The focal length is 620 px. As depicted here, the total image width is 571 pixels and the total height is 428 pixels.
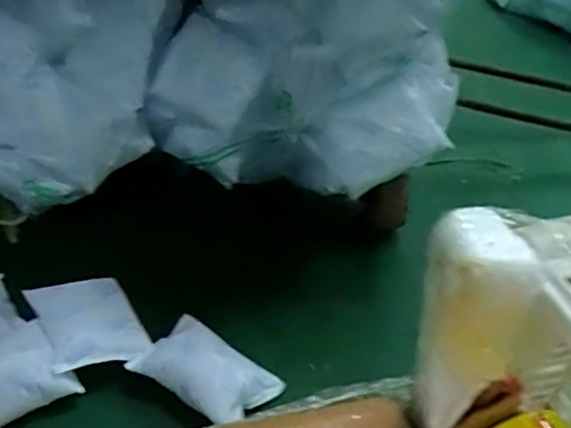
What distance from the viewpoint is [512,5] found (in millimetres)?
1969

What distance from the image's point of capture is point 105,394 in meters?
0.711

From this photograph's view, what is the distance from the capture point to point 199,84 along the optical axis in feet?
2.467

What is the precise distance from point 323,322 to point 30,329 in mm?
496

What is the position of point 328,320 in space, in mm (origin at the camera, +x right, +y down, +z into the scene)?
(74, 185, 1066)

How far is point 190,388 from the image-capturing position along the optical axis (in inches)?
29.22

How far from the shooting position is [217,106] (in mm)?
763

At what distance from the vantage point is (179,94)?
0.761m

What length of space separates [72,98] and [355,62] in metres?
0.356

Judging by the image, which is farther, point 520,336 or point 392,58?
point 392,58

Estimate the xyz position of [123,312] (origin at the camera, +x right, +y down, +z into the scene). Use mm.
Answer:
(-208, 127, 793)

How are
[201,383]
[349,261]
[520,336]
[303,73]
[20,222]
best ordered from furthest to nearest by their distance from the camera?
[349,261] > [20,222] > [201,383] > [303,73] > [520,336]

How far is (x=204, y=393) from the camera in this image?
0.743 metres

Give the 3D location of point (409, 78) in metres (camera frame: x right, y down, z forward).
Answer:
(0.160, -0.175, 0.796)

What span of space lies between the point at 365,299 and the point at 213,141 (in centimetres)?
42.7

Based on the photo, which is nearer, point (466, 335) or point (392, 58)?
point (466, 335)

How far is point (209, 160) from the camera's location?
821mm

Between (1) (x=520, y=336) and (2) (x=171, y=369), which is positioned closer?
(1) (x=520, y=336)

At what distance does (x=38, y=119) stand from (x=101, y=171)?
0.107 m

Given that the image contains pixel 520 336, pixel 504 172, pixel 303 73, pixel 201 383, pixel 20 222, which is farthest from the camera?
pixel 504 172

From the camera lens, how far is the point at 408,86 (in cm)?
79.5

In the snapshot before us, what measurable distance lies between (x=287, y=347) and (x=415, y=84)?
1.656ft

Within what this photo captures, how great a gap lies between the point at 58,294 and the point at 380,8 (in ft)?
1.756
